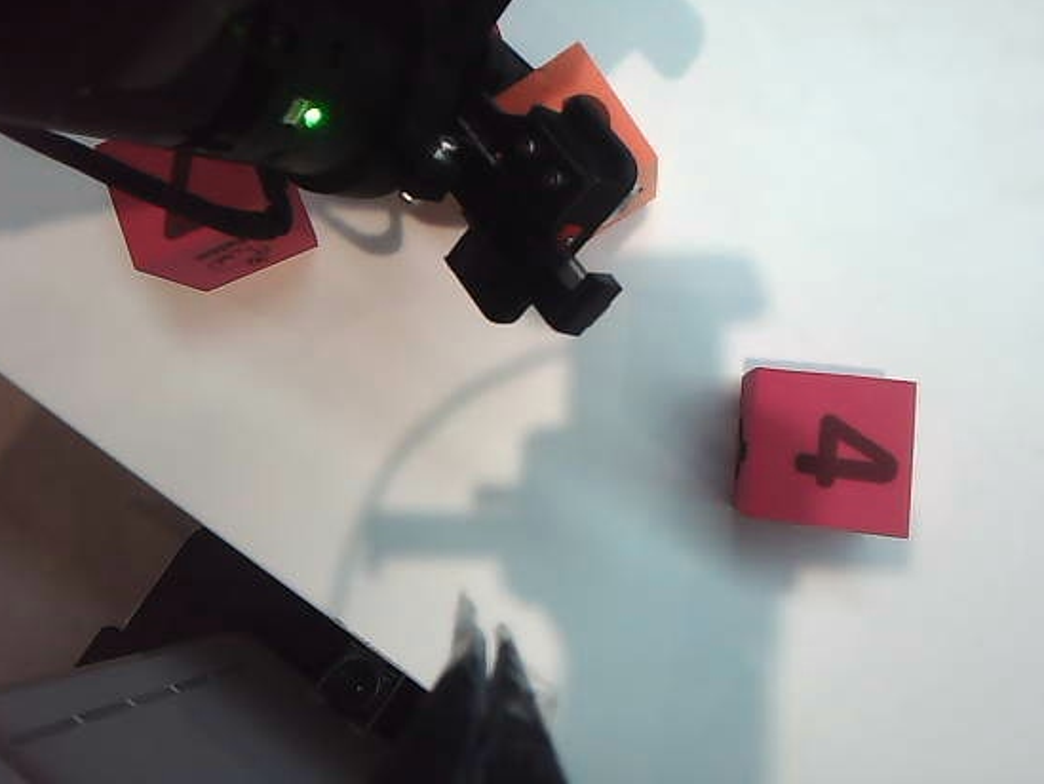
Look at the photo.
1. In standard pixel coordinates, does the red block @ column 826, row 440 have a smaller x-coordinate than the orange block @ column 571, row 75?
No.
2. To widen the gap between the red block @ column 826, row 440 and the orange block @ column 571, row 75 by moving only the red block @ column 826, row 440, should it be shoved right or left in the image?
Right.
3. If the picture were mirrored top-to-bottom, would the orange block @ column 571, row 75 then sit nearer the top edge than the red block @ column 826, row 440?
No.
